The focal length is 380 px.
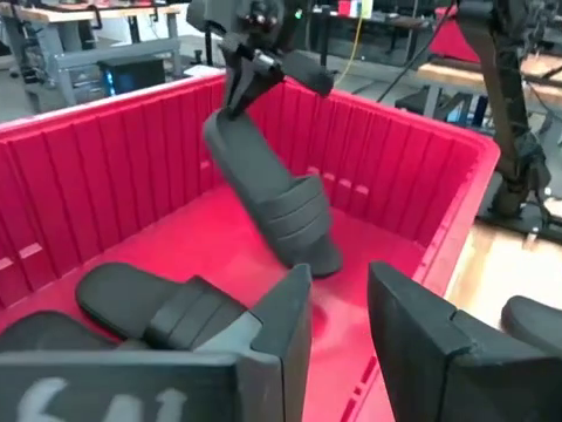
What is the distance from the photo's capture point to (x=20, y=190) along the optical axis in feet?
1.39

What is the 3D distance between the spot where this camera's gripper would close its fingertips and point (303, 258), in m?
0.35

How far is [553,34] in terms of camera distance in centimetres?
251.5

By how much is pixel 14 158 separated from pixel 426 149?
0.52m

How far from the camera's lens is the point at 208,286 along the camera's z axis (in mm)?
439

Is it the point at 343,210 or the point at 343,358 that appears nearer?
the point at 343,358

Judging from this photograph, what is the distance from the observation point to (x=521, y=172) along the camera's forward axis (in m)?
0.63

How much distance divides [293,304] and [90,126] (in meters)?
0.47

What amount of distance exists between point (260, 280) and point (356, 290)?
0.14 metres

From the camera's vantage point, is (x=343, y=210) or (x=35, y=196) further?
(x=343, y=210)

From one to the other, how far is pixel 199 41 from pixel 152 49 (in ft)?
4.46

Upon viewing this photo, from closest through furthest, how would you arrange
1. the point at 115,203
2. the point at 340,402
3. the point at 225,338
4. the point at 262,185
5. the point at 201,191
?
1. the point at 225,338
2. the point at 340,402
3. the point at 262,185
4. the point at 115,203
5. the point at 201,191

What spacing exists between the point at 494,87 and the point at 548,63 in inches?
80.72

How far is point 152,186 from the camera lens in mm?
581

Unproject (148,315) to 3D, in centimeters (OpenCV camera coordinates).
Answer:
(-14.6, 11.6, 42.8)

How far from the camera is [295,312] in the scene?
7.3 cm

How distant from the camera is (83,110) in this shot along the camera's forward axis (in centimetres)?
45.5

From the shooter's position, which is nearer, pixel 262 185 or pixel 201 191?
pixel 262 185

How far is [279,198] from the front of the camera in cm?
43.2

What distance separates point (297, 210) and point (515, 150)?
0.41 metres

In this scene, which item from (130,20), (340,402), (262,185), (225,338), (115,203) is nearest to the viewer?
(225,338)

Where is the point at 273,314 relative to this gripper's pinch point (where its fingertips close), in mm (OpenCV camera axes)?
(-19, -1, -36)

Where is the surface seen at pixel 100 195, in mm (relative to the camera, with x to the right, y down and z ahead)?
(-235, -21, 510)

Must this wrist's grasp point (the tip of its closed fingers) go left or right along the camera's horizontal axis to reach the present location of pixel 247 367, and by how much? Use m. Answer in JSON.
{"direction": "left", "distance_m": 0.021}

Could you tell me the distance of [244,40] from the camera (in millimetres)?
413

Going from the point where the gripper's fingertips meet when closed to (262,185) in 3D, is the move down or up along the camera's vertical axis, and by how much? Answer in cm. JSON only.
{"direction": "up", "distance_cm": 5.0}

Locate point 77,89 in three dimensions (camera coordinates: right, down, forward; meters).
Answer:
(-1.780, -1.066, 3.457)
